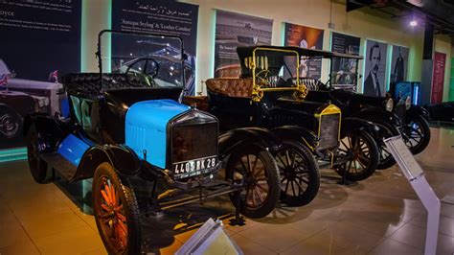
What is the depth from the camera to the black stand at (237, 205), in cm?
332.6
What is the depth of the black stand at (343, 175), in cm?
467.0
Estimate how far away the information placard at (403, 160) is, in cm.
235.7
